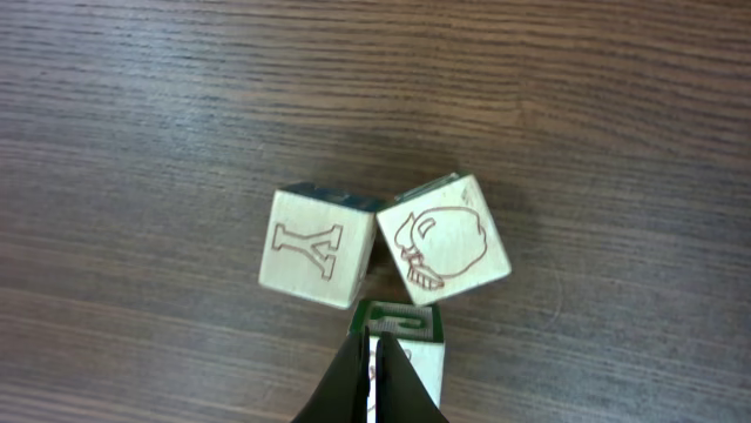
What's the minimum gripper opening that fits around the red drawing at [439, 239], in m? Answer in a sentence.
The width across the red drawing at [439, 239] works out to 0.024 m.

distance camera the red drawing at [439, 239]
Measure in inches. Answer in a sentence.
The range from the camera to the red drawing at [439, 239] is 4.2 in.

